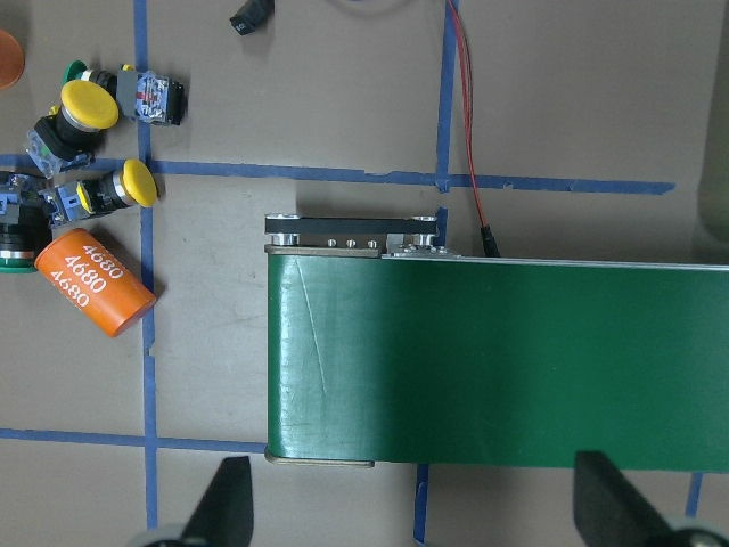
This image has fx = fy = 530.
Prompt: Would the horizontal pixel coordinate of the centre be smaller than that of the yellow button at column 87, row 101?
Response: no

Prompt: If this photo were flipped upside down, would the orange cylinder at column 76, row 264 appear above the yellow button at column 87, row 101?
Response: yes

Prompt: Are both of these false from the camera's view: 'the yellow button at column 87, row 101 is left of the gripper' and 'the gripper is right of the yellow button at column 87, row 101'?
Response: no

Prompt: Starting from the middle of the photo, should the arm slide left or right to avoid the orange cylinder at column 76, row 264?
Response: right

